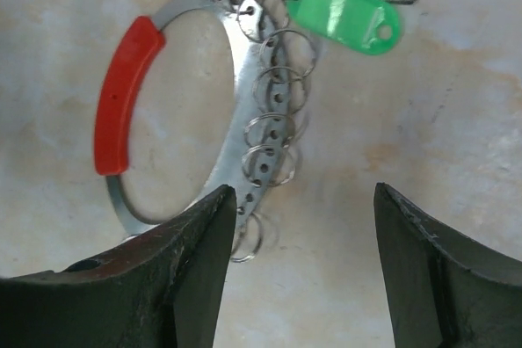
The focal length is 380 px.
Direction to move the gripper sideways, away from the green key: left.
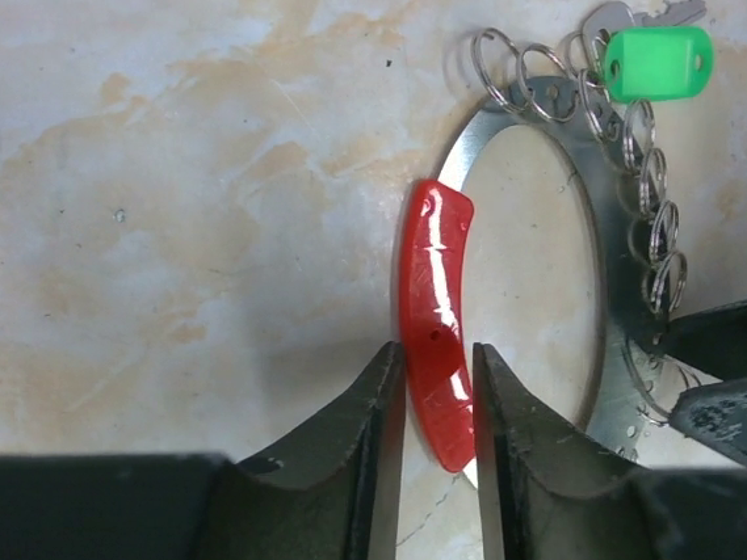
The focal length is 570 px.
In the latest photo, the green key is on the right.
